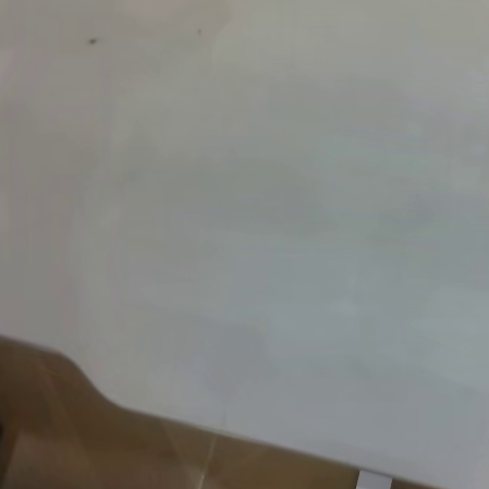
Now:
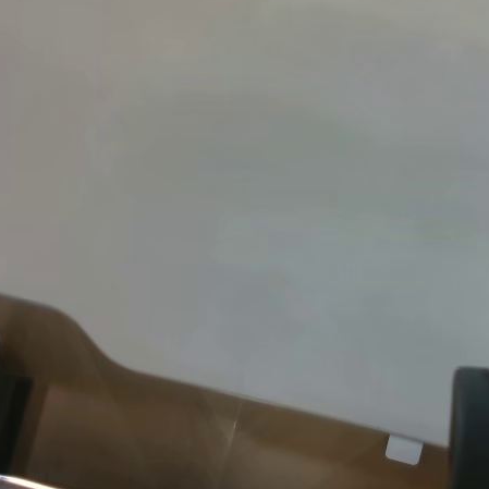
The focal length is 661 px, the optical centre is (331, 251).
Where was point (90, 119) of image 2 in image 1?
[95, 181]
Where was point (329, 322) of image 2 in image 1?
[306, 368]
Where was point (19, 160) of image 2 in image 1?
[28, 217]
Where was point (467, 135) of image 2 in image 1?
[430, 204]
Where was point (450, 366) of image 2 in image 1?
[413, 408]
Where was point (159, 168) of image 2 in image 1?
[156, 226]
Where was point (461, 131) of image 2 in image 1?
[424, 200]
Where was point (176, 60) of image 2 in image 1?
[175, 131]
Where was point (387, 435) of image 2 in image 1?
[356, 473]
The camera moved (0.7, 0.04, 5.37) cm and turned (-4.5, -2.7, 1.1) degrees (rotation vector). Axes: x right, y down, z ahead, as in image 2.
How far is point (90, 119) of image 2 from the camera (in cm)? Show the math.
Same point in image 1: (95, 181)
Lens distortion: small
Corrected for the turn = (95, 181) rotated by (4.5, 2.7, -1.1) degrees = (125, 134)
Shift in x = 125 - 90 = 35 px
Pixels from centre = 125 - 331 = -206 px
Depth = (focal length * move right - pixels from centre * move ahead) / shift = (661 * 0.7 - (-206) * 5.37) / 35 = (462.7 - (-1106.22)) / 35 = 1568.92 / 35 = 44.8 cm
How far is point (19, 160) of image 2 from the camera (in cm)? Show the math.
Same point in image 1: (28, 217)
Lens distortion: small
Corrected for the turn = (28, 217) rotated by (4.5, 2.7, -1.1) degrees = (62, 171)
Shift in x = 62 - 19 = 43 px
Pixels from centre = 62 - 331 = -269 px
Depth = (focal length * move right - pixels from centre * move ahead) / shift = (661 * 0.7 - (-269) * 5.37) / 43 = (462.7 - (-1444.53)) / 43 = 1907.23 / 43 = 44.4 cm
